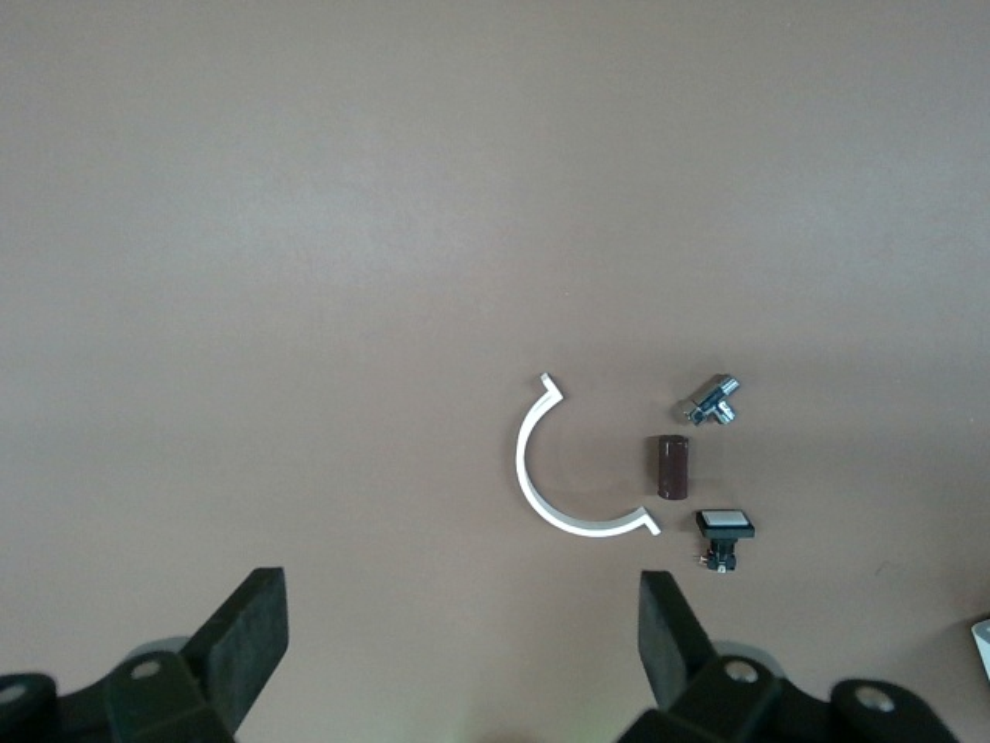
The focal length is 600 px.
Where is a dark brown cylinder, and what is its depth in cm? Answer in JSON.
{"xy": [672, 488], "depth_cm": 59.7}
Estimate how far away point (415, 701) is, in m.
0.68
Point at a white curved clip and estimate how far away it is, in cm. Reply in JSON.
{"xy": [641, 517], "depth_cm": 60.9}
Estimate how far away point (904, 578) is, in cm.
62.8
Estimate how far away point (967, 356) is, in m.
0.59
